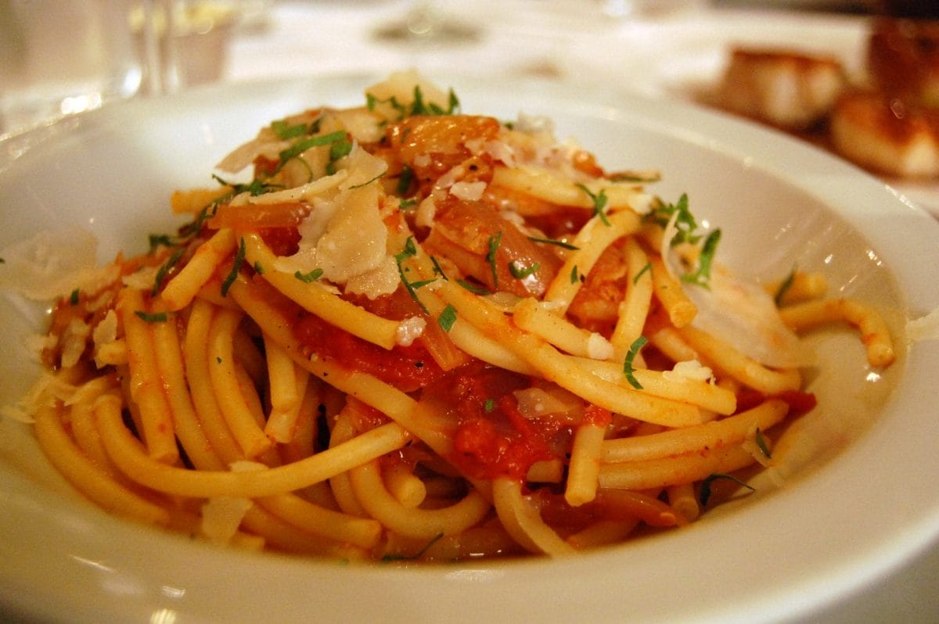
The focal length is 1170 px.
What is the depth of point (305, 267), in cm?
19.9
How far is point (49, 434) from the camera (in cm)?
19.7
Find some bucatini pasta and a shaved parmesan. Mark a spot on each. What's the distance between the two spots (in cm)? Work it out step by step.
Bucatini pasta: pixel (419, 349), depth ≈ 20.2 cm
Shaved parmesan: pixel (746, 320), depth ≈ 23.8 cm
Offset in the image plane ≈ 6.5 cm
Depth offset = 23.8 - 20.2 = 3.6 cm
Straight-line distance = √(offset in the image plane² + depth offset²) = √(6.5² + 3.6²) = 7.4 cm
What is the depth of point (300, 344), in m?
0.202
